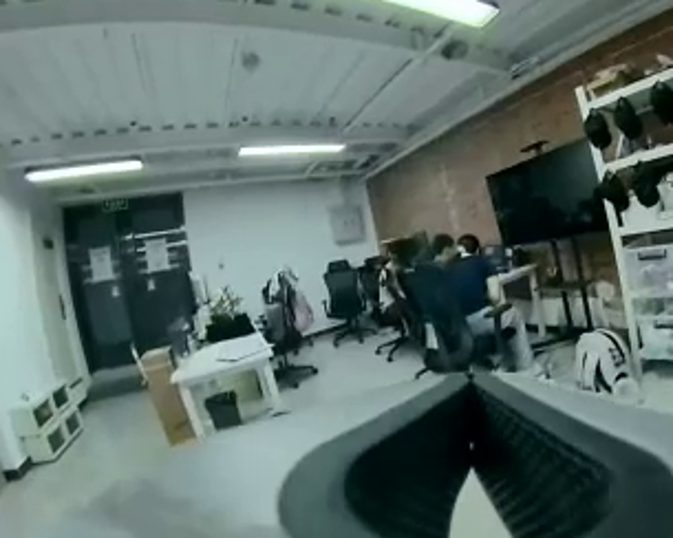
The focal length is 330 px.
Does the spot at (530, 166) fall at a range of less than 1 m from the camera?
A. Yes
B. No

B. No

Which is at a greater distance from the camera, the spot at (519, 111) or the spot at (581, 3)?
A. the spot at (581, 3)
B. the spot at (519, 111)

B. the spot at (519, 111)

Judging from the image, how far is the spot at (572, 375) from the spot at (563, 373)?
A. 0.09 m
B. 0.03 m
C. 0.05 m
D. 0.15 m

A. 0.09 m

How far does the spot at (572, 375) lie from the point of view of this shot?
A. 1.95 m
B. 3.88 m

A. 1.95 m

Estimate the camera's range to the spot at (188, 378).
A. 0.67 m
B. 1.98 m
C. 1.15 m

B. 1.98 m

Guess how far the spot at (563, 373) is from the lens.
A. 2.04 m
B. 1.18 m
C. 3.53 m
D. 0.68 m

A. 2.04 m

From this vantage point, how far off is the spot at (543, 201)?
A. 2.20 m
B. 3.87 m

A. 2.20 m

